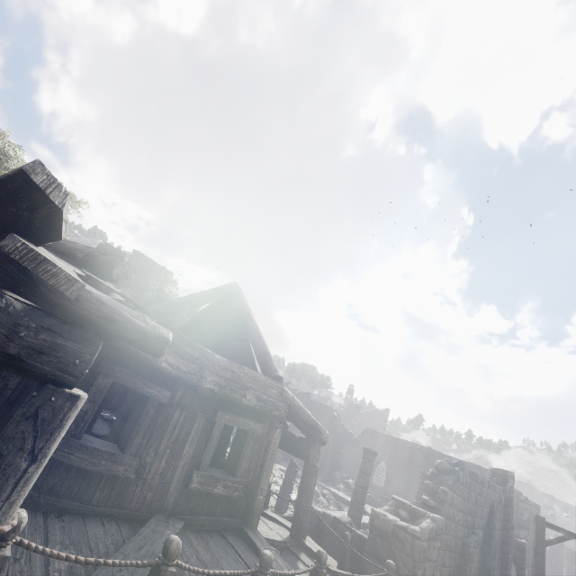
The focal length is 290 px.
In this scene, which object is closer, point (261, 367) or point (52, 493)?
point (52, 493)

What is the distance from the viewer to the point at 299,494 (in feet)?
25.2

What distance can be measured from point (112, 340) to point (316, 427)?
6313 mm

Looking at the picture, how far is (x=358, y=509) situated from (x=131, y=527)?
9.54 meters

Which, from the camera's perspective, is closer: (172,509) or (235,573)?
(235,573)

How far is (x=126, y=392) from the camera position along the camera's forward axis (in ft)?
42.4

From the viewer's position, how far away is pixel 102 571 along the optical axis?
329 cm

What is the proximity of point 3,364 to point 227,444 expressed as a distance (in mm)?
6535

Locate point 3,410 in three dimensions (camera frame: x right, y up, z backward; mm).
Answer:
(-3811, -1644, -3854)

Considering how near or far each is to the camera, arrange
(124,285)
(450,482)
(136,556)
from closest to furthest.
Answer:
1. (136,556)
2. (450,482)
3. (124,285)

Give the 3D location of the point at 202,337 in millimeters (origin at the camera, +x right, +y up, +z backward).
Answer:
(-3315, -1912, -11227)

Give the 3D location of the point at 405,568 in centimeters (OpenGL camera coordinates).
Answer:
(286, -682, -701)

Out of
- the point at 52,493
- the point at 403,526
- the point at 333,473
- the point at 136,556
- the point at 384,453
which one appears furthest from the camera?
the point at 384,453

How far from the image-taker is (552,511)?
70188 millimetres

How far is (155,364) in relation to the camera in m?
5.21

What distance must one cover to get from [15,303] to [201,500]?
201 inches

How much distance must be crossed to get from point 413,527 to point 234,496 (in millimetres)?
4960

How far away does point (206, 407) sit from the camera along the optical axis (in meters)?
5.86

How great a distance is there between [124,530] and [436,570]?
8006mm

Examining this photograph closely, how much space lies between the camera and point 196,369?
5.72 m

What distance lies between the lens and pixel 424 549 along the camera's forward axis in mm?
7152

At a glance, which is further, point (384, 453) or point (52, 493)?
point (384, 453)

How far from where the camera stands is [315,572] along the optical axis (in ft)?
15.4
